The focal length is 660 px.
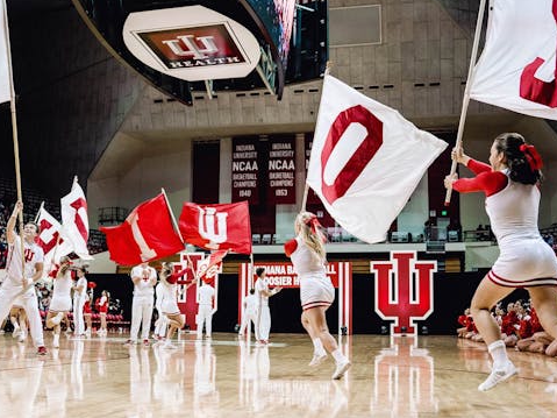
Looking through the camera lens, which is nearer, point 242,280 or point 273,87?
point 273,87

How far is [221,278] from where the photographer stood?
26.4 metres

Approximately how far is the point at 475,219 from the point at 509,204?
27.7m

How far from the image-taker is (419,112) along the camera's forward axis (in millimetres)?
28996

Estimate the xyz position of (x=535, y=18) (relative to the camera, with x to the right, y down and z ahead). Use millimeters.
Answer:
(2080, -1546, 5414)

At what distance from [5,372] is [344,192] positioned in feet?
13.8

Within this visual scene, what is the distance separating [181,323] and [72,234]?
320cm

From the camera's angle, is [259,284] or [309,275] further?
[259,284]

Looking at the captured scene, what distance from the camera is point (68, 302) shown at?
44.5ft

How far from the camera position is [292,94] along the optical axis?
99.0 ft

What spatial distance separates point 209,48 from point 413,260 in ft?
47.1

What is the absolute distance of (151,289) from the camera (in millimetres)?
14384

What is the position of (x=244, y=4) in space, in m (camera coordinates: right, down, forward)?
(-0.49, -2.99, 9.60)

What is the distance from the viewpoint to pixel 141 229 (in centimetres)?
1453

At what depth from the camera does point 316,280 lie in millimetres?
7360

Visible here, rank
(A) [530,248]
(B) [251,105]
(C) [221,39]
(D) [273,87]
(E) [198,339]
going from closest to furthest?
1. (A) [530,248]
2. (C) [221,39]
3. (D) [273,87]
4. (E) [198,339]
5. (B) [251,105]

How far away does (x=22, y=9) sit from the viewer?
32456mm

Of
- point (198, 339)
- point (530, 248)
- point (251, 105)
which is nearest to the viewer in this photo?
point (530, 248)

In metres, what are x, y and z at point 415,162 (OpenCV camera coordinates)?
(1.51, -0.51, 7.36)

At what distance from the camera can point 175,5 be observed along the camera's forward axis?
1043 centimetres

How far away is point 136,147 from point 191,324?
11.9m

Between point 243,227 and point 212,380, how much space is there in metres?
8.40

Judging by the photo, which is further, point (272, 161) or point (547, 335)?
point (272, 161)
